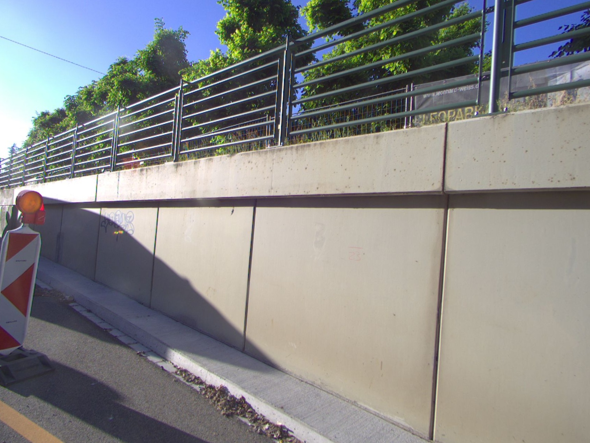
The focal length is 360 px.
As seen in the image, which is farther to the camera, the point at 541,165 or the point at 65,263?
the point at 65,263

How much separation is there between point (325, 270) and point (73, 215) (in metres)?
6.31

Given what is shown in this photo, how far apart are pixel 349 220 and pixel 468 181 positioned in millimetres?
1029

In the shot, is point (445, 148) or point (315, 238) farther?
point (315, 238)

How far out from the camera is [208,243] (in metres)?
4.44

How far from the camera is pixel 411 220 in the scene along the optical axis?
2932mm

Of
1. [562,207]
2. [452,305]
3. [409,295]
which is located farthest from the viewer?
[409,295]

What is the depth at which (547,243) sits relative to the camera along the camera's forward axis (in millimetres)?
2405

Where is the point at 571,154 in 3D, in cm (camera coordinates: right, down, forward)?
(165, -38, 228)

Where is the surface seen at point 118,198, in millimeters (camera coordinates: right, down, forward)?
(-2904, -372, 5855)

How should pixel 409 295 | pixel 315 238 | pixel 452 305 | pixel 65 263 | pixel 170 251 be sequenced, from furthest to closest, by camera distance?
1. pixel 65 263
2. pixel 170 251
3. pixel 315 238
4. pixel 409 295
5. pixel 452 305

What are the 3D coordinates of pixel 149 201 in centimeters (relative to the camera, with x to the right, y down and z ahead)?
(-214, -28, 524)

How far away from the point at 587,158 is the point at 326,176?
1.79m

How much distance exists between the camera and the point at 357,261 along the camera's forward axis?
3.17 metres

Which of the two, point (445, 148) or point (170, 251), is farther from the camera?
point (170, 251)

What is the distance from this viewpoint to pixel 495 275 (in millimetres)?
2547

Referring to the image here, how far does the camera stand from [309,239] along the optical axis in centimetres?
351

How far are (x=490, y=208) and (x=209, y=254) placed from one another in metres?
3.06

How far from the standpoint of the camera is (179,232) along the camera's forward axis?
485cm

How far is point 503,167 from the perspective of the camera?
2479mm

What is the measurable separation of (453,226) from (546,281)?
0.65m

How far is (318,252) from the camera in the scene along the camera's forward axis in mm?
3447

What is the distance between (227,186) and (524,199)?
2846mm
